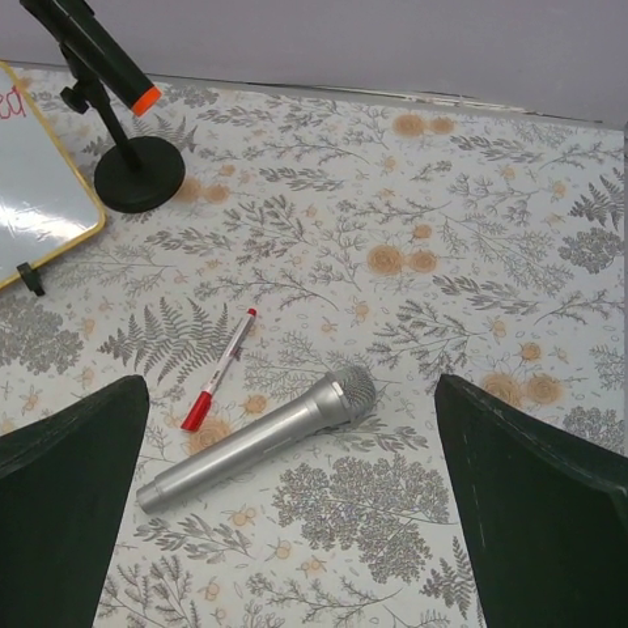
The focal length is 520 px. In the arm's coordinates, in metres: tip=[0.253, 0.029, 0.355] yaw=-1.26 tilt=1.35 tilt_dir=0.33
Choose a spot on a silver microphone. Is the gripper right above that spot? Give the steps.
Silver microphone: pixel (340, 399)
Going straight down, the gripper lands at: (334, 520)
Error right in the picture: about 0.011 m
Error up in the picture: about 0.095 m
Picture right, in the arm's axes = (cos(yaw), sin(yaw)) = (cos(-1.26), sin(-1.26)) = (0.306, -0.952)
Picture up, in the arm's axes = (-sin(yaw), cos(yaw)) = (0.952, 0.306)
Move = error right * picture right + error up * picture up = 0.011 * (0.306, -0.952) + 0.095 * (0.952, 0.306) = (0.094, 0.019) m
New position = tip + move = (0.253, 0.029) + (0.094, 0.019) = (0.347, 0.048) m
Length of the move = sqrt(0.094^2 + 0.019^2) = 0.096 m
Lined up (within 0.02 m)? 0.096 >= 0.02, so no
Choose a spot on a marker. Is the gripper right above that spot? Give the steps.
Marker: pixel (200, 406)
Going straight down, the gripper lands at: (334, 520)
Error right in the picture: about -0.125 m
Error up in the picture: about 0.104 m
Picture right, in the arm's axes = (cos(yaw), sin(yaw)) = (cos(-1.26), sin(-1.26)) = (0.306, -0.952)
Picture up, in the arm's axes = (-sin(yaw), cos(yaw)) = (0.952, 0.306)
Move = error right * picture right + error up * picture up = -0.125 * (0.306, -0.952) + 0.104 * (0.952, 0.306) = (0.061, 0.151) m
New position = tip + move = (0.253, 0.029) + (0.061, 0.151) = (0.314, 0.180) m
Length of the move = sqrt(0.061^2 + 0.151^2) = 0.163 m
Lined up (within 0.02 m)? 0.163 >= 0.02, so no
